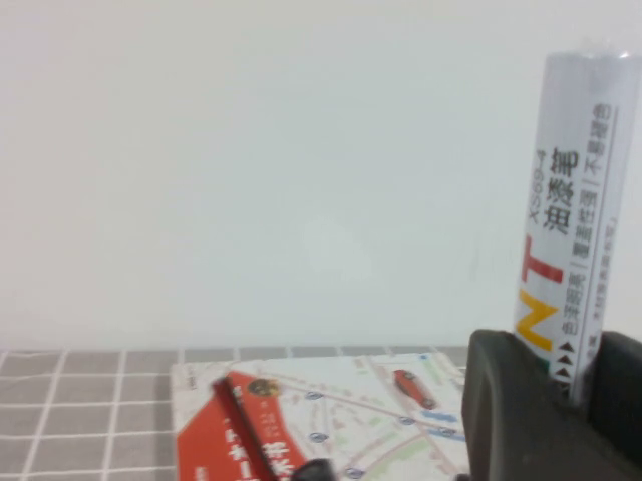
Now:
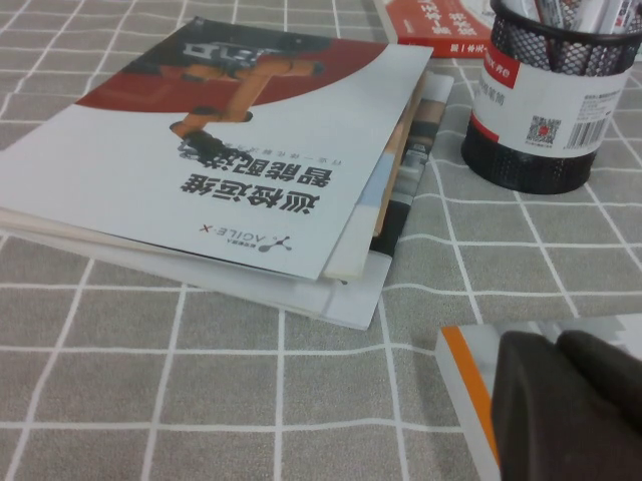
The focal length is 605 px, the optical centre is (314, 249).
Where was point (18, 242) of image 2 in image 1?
out of view
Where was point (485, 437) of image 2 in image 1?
out of view
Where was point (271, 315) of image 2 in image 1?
out of view
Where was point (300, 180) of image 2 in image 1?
out of view
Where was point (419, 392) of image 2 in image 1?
out of view
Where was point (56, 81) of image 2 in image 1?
out of view
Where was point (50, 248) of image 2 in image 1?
out of view
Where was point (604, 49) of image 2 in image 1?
out of view
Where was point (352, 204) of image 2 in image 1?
out of view
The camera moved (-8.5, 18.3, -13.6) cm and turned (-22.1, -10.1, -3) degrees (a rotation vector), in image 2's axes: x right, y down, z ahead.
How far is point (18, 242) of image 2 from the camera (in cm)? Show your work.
Same point in image 1: out of view, so can't triangulate
Estimated depth ~ 32.6 cm
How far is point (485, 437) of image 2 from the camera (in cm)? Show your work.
Same point in image 1: out of view, so can't triangulate
Estimated depth ~ 22.8 cm
